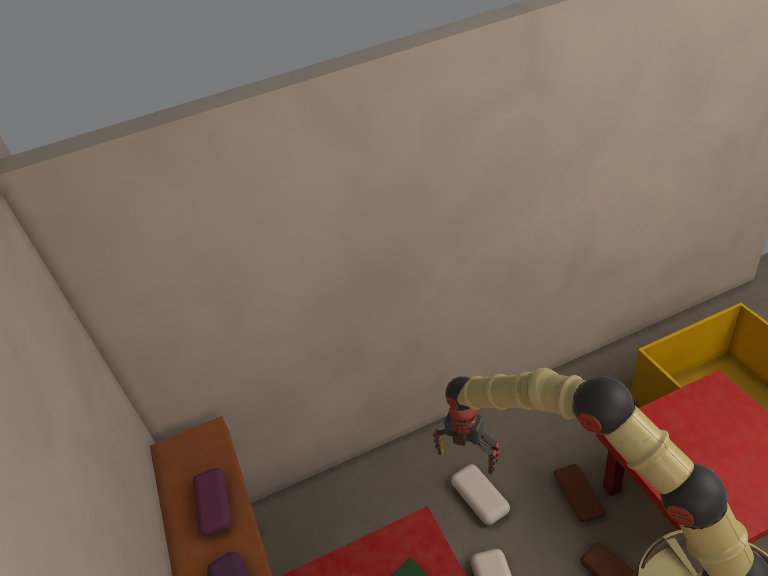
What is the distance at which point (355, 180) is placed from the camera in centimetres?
207.0

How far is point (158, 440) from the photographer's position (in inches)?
93.36

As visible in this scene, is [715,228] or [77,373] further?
[715,228]

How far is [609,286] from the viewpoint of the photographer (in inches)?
114.79

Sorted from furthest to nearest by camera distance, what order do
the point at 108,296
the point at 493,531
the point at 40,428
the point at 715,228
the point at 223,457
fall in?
the point at 715,228 > the point at 493,531 > the point at 223,457 > the point at 108,296 > the point at 40,428

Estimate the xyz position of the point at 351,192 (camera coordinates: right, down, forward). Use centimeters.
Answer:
(-10.4, -30.5, 209.0)

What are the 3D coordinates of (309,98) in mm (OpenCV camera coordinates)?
(-211, -537, 1853)

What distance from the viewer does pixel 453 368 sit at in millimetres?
2810

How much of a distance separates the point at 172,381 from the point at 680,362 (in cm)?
214.2

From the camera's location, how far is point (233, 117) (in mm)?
1797

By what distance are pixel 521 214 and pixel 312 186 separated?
0.850 metres

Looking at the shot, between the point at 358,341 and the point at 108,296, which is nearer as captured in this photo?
the point at 108,296

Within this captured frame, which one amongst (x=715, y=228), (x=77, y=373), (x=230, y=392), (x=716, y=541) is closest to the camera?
(x=716, y=541)

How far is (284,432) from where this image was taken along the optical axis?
2.616 m

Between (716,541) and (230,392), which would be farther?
(230,392)

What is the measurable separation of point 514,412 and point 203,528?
1.523 metres

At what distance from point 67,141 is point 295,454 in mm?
1537

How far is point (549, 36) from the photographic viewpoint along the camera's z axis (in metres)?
2.049

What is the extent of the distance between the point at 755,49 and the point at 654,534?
1.850 meters

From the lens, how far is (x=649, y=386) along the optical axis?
2.740m

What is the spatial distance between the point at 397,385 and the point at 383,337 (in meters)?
0.298

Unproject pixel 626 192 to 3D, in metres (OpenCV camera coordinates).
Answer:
(0.966, -0.381, 2.605)

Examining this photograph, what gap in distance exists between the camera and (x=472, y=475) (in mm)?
2675
